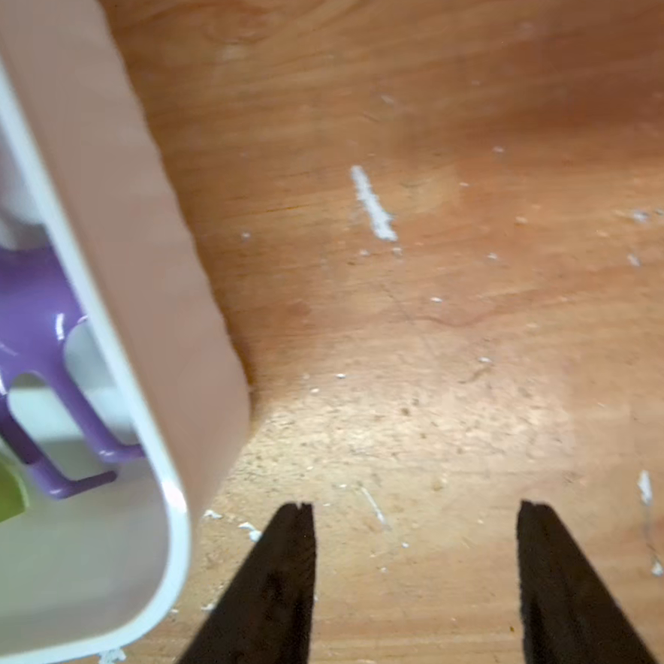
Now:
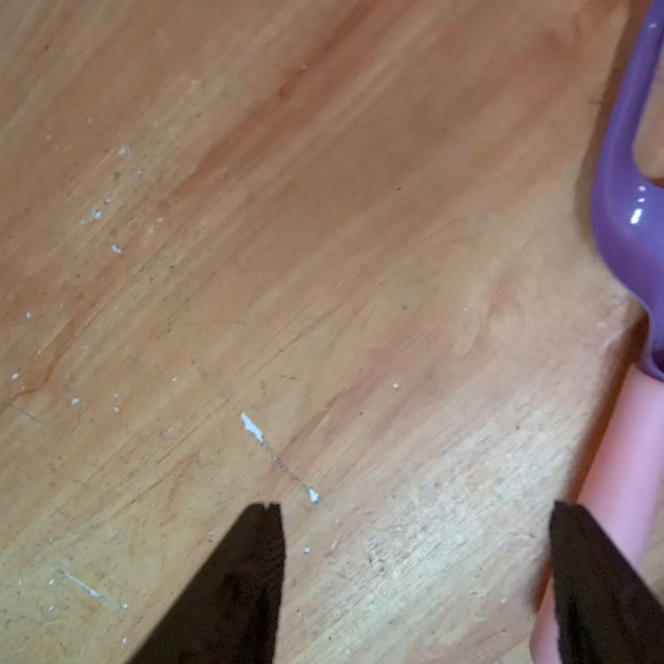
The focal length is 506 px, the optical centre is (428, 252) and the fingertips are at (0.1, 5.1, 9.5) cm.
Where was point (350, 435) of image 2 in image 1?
out of view
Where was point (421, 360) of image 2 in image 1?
out of view
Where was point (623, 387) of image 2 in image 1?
out of view
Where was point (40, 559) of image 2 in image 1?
[345, 462]
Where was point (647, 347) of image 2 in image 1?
out of view
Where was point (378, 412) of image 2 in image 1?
out of view
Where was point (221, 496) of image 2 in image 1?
[570, 519]
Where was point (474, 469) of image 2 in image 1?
out of view
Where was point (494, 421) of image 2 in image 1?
out of view
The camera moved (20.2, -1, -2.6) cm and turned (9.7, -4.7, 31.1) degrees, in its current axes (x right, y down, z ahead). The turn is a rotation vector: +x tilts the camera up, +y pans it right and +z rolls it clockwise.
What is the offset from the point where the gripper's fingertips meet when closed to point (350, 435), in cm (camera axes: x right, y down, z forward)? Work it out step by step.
Match in image 1: out of view, so can't triangulate
Depth ≈ 19.0 cm
Right of the camera ≈ -2.9 cm
Down from the camera ≈ 6.4 cm
Offset = (right, down, depth) - fingertips = (-2.9, 6.4, 19.0) - (0.1, 5.1, 9.5) = (-3.0, 1.3, 9.5) cm
Between the fingers? no
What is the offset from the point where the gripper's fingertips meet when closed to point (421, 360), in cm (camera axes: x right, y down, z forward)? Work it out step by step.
Match in image 1: out of view, so can't triangulate
Depth ≈ 18.4 cm
Right of the camera ≈ -0.3 cm
Down from the camera ≈ 3.7 cm
Offset = (right, down, depth) - fingertips = (-0.3, 3.7, 18.4) - (0.1, 5.1, 9.5) = (-0.4, -1.4, 8.9) cm
Between the fingers? no
